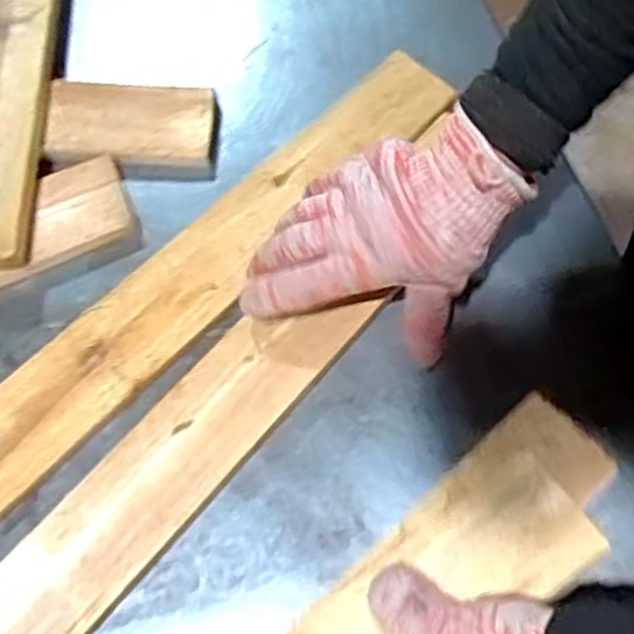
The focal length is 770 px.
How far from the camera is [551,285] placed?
19.50 inches

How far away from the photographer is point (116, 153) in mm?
530

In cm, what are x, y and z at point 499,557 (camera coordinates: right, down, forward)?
(8.8, 11.4, 37.9)

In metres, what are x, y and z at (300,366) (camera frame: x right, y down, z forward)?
(-0.009, 0.028, 0.466)

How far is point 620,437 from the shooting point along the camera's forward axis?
459mm

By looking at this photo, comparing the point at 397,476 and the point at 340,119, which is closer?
the point at 397,476

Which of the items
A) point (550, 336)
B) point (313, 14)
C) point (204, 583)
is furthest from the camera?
point (313, 14)

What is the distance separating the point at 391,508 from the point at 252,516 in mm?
78

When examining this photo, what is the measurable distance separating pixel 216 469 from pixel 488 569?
0.16 m

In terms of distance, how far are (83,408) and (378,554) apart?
0.623 ft

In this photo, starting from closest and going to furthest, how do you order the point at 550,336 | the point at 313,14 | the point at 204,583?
the point at 204,583
the point at 550,336
the point at 313,14

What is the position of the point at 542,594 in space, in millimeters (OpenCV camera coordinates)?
(105, 127, 366)

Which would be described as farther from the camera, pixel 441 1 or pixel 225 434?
pixel 441 1

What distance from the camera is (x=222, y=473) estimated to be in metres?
0.45

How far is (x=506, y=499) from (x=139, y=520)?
19.5cm

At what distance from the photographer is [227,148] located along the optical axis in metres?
0.54

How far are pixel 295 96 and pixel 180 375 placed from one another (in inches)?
8.69

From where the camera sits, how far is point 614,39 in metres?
0.38

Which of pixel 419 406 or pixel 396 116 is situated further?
pixel 396 116

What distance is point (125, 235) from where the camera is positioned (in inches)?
20.38

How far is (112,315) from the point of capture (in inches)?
19.02

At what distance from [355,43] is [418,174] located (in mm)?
202

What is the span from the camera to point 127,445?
0.45 m
